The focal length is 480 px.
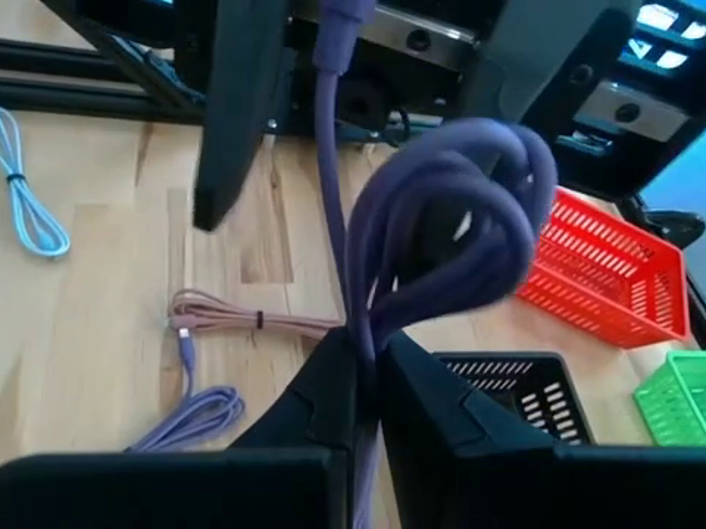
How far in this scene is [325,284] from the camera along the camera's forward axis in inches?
16.14

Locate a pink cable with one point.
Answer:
[243, 312]

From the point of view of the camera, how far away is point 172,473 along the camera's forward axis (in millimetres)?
34

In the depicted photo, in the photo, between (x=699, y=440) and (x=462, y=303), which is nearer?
(x=462, y=303)

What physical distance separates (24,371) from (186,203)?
0.599 ft

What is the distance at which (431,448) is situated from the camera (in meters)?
0.064

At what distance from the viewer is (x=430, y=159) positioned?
3.23 inches

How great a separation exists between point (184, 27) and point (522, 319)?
401mm

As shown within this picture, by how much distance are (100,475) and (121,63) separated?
45.2 cm

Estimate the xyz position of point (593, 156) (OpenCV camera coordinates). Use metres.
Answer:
(0.077, -0.035, 0.156)

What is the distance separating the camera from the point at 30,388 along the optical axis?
29.7 centimetres

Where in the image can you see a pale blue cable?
[13, 168]

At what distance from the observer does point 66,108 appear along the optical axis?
42.8 cm

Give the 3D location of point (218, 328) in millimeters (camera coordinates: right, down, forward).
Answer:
(-103, 49, 359)

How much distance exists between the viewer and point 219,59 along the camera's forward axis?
83 millimetres

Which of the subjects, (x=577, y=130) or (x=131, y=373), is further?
(x=131, y=373)

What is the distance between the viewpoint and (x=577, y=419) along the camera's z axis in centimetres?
34.9

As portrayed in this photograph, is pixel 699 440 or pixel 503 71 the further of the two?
pixel 699 440

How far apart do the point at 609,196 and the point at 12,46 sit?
0.524 meters
